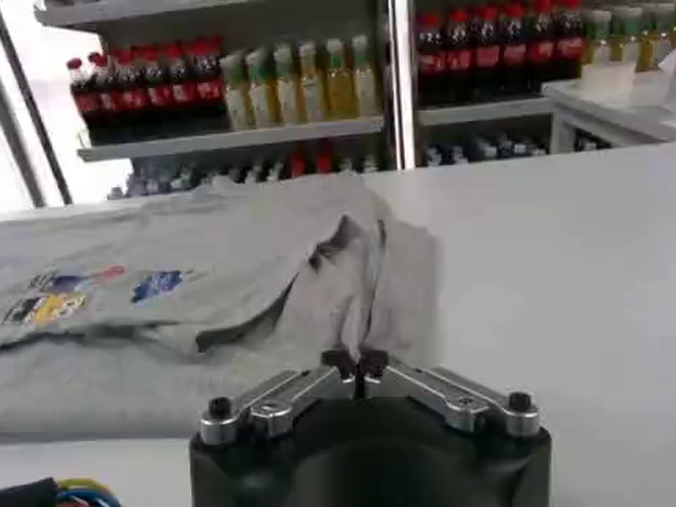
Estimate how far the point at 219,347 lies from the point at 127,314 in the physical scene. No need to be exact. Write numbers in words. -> eight centimetres
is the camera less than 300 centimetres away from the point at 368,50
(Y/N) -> Y
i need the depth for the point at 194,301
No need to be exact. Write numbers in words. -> thirty-two centimetres
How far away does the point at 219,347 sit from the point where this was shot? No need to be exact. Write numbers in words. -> twenty-seven centimetres
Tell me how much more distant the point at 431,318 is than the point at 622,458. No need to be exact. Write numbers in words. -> ten centimetres
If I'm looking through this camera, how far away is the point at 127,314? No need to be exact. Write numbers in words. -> thirty centimetres
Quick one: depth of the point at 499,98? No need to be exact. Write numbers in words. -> one hundred twenty-three centimetres
